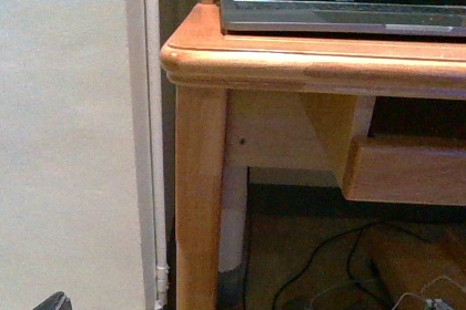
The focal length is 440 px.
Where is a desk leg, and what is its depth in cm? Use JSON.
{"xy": [201, 107], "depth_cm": 33.6}
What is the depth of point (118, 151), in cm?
68.6
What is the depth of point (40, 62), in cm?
61.6
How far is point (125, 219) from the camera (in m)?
0.750
